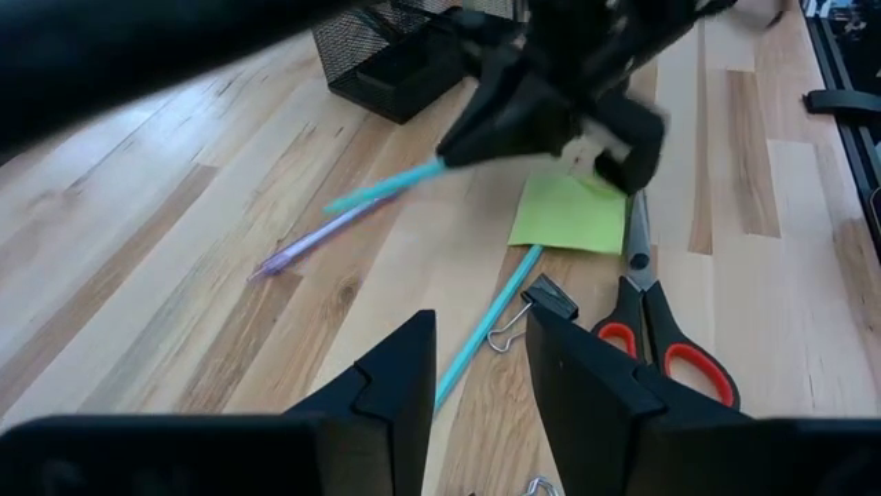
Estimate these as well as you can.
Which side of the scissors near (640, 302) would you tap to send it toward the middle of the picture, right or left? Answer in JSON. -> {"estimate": "right"}
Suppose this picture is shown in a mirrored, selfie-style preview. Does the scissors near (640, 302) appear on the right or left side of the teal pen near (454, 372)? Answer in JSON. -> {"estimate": "left"}
